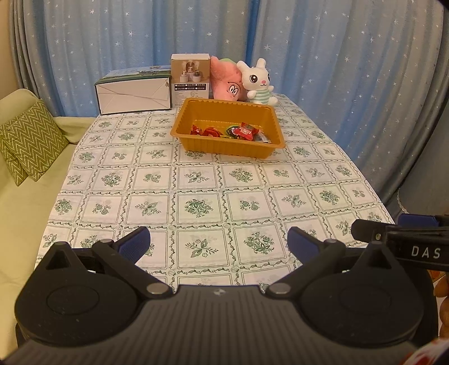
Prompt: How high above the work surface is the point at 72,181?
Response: Approximately 0 centimeters

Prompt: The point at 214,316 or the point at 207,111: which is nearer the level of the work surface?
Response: The point at 207,111

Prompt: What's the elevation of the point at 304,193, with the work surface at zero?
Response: Approximately 0 centimeters

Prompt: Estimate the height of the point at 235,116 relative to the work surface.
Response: Approximately 3 centimeters

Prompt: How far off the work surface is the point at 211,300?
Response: Approximately 25 centimeters

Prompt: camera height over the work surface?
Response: Approximately 32 centimeters

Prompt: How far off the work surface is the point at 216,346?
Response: Approximately 26 centimeters

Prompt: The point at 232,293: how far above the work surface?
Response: Approximately 25 centimeters

